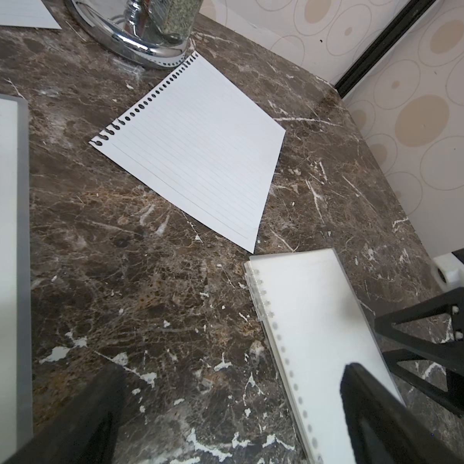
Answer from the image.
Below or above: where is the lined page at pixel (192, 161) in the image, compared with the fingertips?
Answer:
above
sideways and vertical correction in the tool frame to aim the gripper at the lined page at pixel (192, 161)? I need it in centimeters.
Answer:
left: 4.2cm and up: 2.4cm
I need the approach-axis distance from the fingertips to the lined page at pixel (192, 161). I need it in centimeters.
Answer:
approx. 22.2cm
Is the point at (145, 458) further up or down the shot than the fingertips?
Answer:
down
